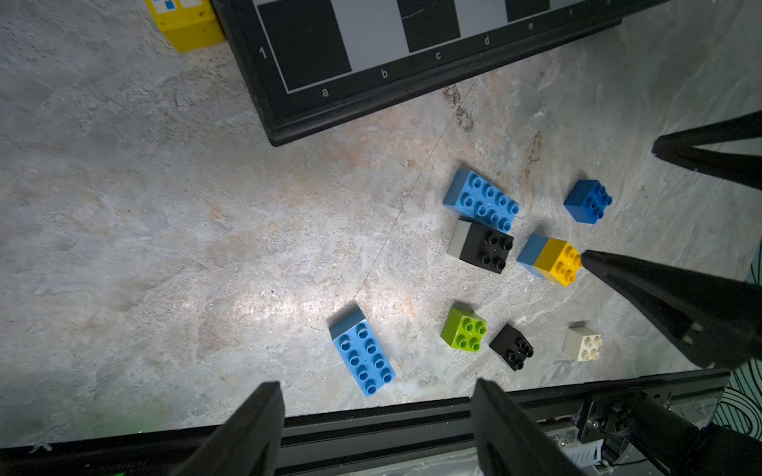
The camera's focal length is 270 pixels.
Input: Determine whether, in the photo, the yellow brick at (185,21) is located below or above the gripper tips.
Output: above
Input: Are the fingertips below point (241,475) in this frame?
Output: no
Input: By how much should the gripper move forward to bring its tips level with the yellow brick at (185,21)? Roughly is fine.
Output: 4in
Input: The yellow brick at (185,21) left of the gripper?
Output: yes
